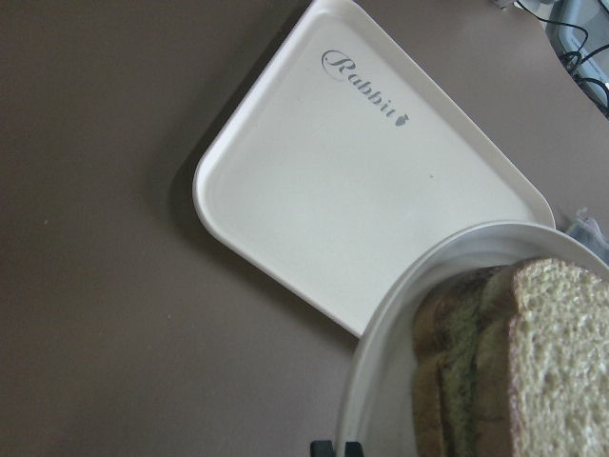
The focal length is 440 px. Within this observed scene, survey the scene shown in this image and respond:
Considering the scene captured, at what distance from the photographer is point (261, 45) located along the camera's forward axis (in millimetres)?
307

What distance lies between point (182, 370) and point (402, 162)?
22.6 centimetres

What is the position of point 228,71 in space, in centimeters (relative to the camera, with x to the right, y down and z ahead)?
(-5.0, -10.4, 29.0)

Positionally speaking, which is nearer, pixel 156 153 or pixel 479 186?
pixel 156 153

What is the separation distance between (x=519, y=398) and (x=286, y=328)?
153mm

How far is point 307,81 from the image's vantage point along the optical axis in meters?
0.321

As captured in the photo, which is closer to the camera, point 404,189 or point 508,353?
point 508,353

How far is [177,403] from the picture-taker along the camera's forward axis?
9.25 inches

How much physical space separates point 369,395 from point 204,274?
0.120 meters

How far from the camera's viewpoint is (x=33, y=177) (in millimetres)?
222

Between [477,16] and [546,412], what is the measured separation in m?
0.419

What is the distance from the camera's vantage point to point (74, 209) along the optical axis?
229mm

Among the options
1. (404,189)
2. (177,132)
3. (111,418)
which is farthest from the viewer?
(404,189)

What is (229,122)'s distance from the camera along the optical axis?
0.886 feet

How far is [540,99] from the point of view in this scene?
1.566 feet

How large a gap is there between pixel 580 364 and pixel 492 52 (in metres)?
0.377

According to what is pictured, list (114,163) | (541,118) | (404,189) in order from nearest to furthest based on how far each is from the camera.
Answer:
(114,163) < (404,189) < (541,118)

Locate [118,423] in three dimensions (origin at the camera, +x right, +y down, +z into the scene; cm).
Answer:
(-9.3, 9.5, 21.9)

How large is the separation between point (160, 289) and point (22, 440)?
9.0 cm

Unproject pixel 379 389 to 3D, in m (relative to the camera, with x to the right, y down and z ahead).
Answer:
(0.031, 0.066, 0.185)

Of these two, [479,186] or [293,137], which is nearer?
[293,137]

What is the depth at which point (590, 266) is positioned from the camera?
233 millimetres

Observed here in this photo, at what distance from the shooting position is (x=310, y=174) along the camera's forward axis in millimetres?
306
